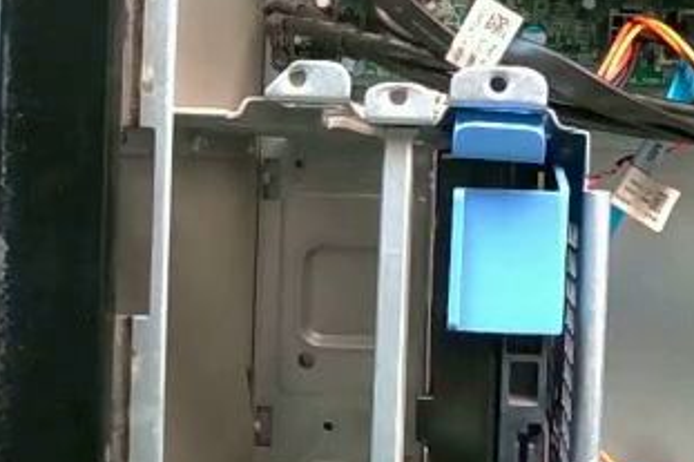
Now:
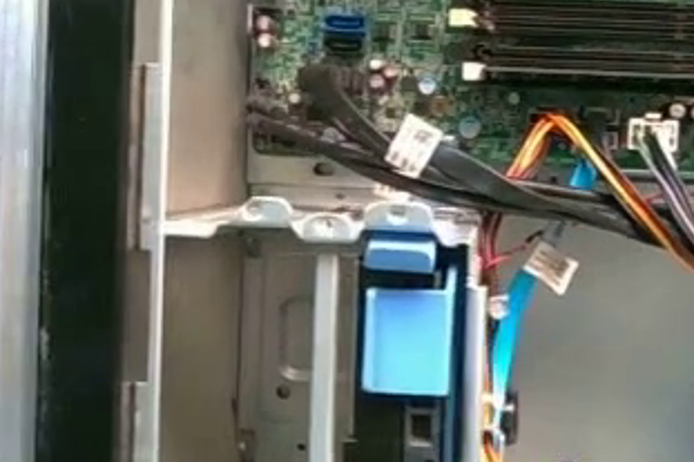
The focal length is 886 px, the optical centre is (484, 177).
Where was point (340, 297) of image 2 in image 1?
[415, 199]
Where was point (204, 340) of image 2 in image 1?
[214, 291]
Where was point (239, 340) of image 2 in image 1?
[254, 298]
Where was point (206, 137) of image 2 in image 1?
[218, 37]
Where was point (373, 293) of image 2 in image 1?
[461, 194]
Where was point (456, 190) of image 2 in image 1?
hidden
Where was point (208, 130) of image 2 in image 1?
[221, 29]
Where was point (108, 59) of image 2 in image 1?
out of view
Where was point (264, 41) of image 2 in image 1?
out of view
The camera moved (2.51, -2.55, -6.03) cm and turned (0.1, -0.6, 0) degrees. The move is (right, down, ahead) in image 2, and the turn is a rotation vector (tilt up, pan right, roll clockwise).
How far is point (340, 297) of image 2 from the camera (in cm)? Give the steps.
Match in image 1: (415, 199)
Lens distortion: small
Corrected for the turn = (415, 199) rotated by (-0.1, 0.6, 0) degrees = (424, 201)
Parallax in y = 201 − 297 = -96 px
Pixels from centre = 201 − 177 = 24 px
Depth = (focal length × move down − pixels from centre × move ahead) / parallax = (886 × (-2.55) − 24 × (-6.03)) / (-96) = (-2259.3 − (-144.72)) / (-96) = -2114.58 / (-96) = 22.0 cm
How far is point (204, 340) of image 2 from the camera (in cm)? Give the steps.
Match in image 1: (214, 291)
Lens distortion: small
Corrected for the turn = (214, 291) rotated by (-0.1, 0.6, 0) degrees = (224, 292)
Parallax in y = 292 − 340 = -48 px
Pixels from centre = 292 − 177 = 115 px
Depth = (focal length × move down − pixels from centre × move ahead) / parallax = (886 × (-2.55) − 115 × (-6.03)) / (-48) = (-2259.3 − (-693.45)) / (-48) = -1565.85 / (-48) = 32.6 cm
